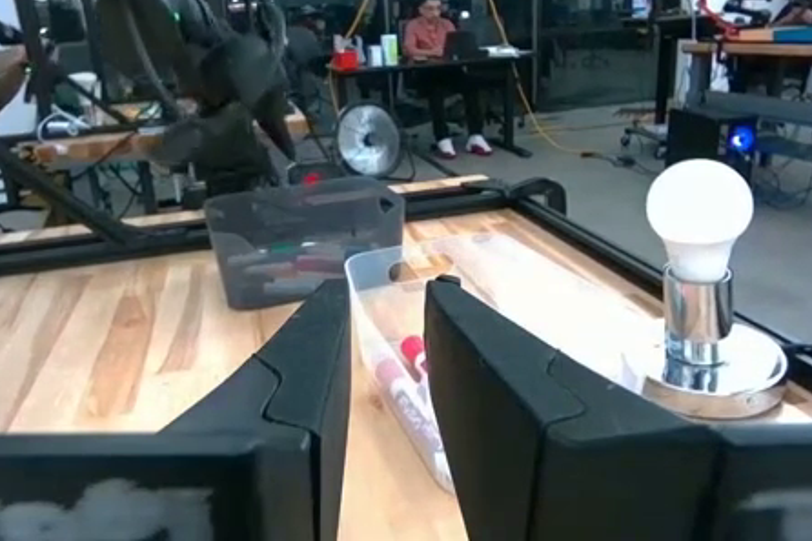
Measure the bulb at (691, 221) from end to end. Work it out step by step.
Real size ≈ 7.1 cm
Edge pixels: (670, 267), (720, 163)
Size in the image = √((720 - 670)² + (267 - 163)²) = 115 px
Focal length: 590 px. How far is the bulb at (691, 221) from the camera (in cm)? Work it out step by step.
Depth = focal length · real size / size in the image = 590 · 7.1 / 115 = 36.4 cm
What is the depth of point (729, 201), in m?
0.352
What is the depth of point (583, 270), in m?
0.596
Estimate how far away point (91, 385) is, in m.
0.465
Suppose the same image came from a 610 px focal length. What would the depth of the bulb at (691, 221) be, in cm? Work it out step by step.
Depth = focal length · real size / size in the image = 610 · 7.1 / 115 = 37.7 cm
